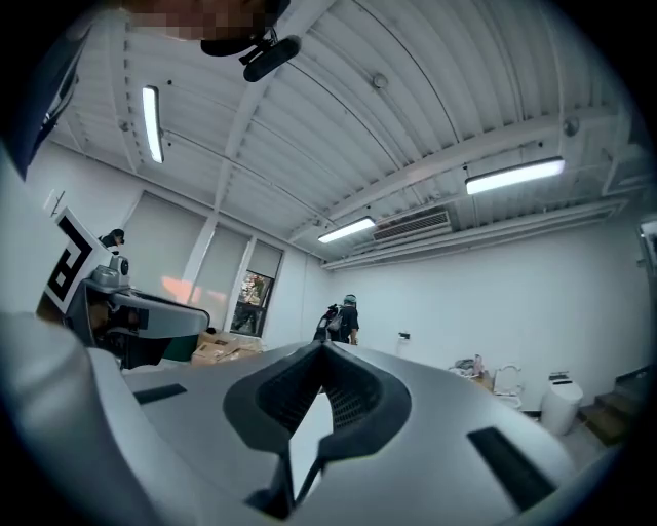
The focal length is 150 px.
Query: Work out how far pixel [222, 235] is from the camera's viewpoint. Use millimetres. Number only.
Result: 2813
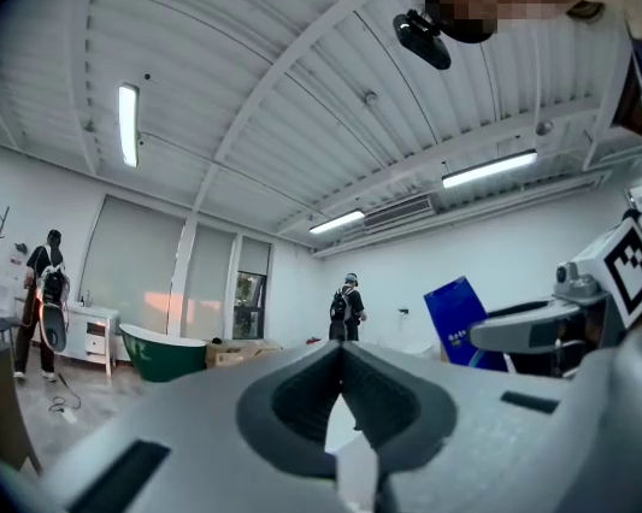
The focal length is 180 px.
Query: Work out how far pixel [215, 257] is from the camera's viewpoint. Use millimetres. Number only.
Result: 3231
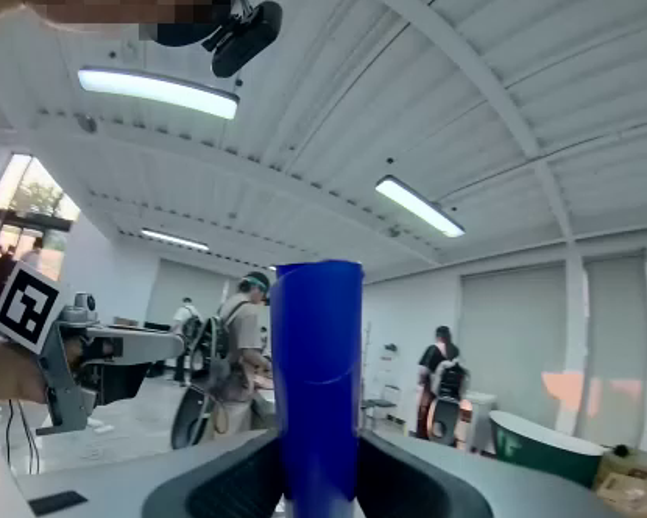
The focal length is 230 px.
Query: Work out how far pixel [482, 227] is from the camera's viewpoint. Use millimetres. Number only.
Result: 2623
